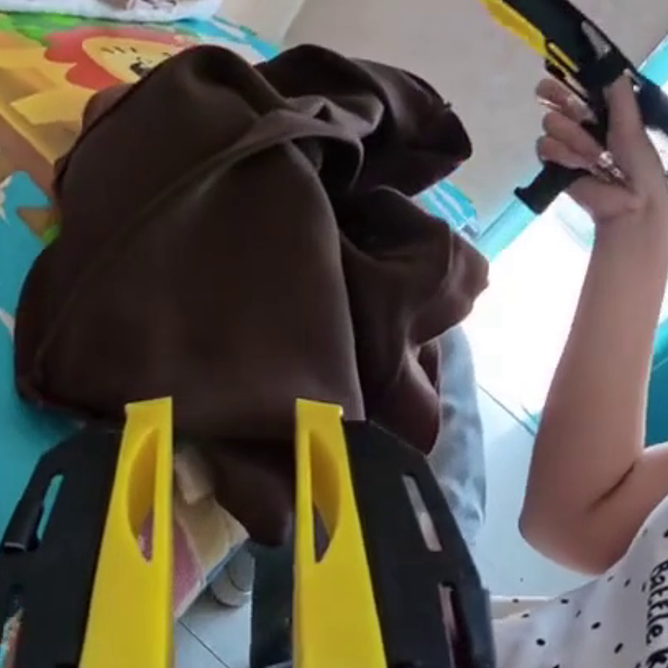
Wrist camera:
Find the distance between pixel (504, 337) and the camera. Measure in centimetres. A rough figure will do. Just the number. 209
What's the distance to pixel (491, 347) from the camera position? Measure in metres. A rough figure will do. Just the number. 2.14
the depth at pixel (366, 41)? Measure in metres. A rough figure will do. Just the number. 1.59
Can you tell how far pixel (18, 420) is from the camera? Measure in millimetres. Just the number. 184
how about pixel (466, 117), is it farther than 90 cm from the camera Yes.
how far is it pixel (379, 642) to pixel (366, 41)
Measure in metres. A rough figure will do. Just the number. 1.92
